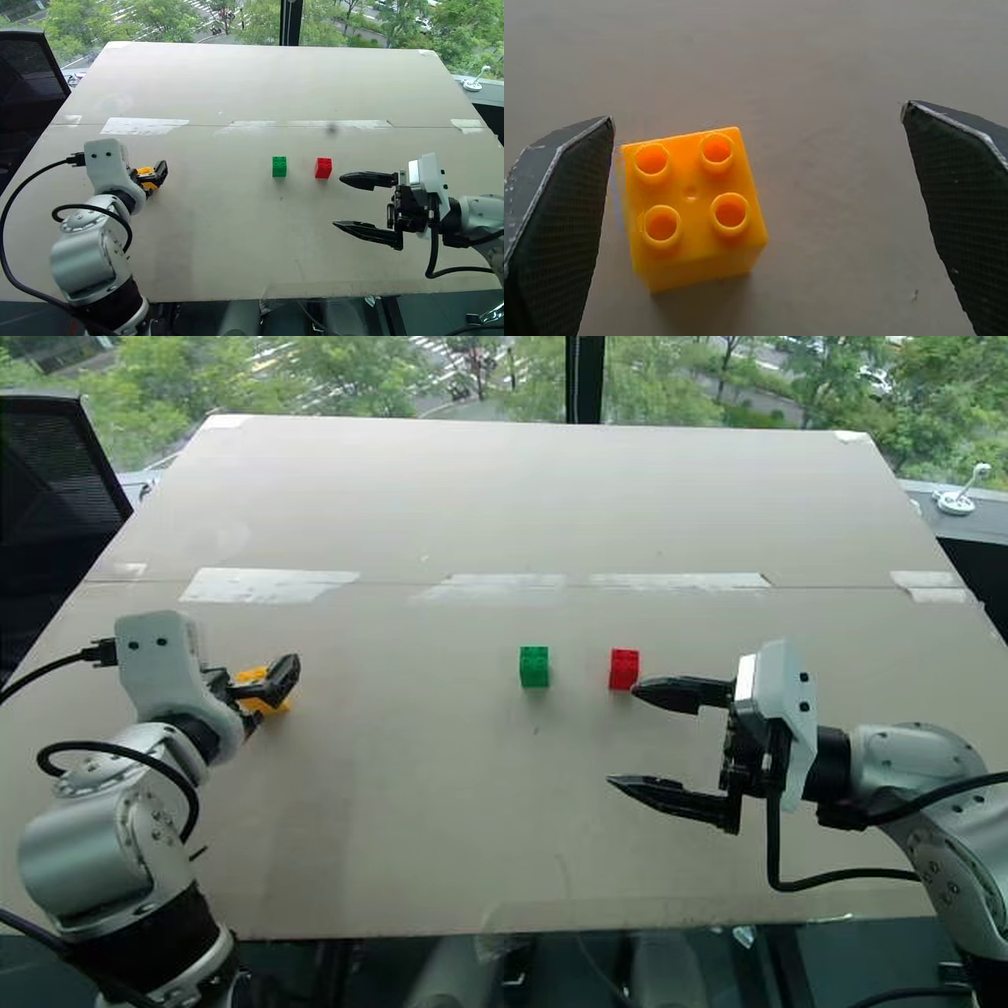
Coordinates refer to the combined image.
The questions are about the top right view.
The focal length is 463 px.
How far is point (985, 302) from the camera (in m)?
0.072
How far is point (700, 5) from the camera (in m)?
0.198
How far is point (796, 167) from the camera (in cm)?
15.5
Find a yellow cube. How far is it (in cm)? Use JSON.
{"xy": [692, 206], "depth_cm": 11.4}
